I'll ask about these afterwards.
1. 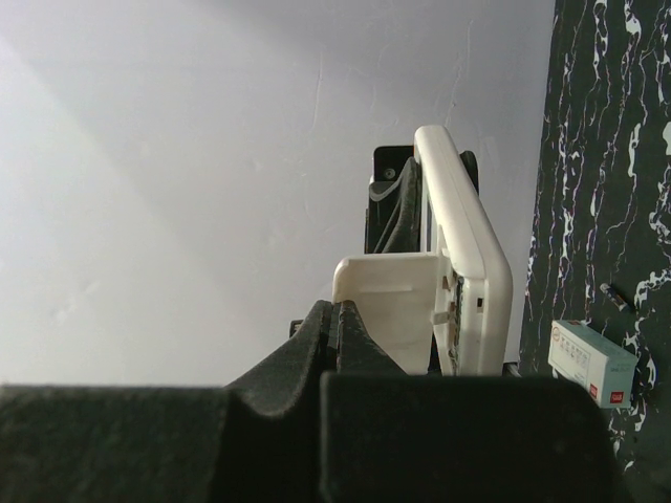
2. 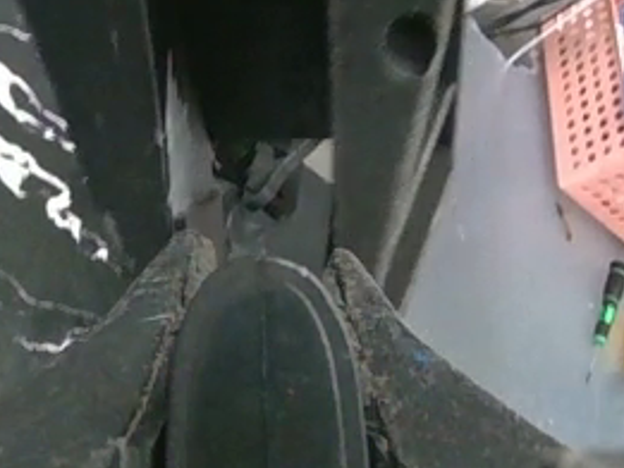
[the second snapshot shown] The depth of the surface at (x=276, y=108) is 7.5 inches.
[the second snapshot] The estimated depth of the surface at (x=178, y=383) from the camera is 3.3 inches.
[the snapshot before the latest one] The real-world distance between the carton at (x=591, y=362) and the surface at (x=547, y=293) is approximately 6.8 inches.
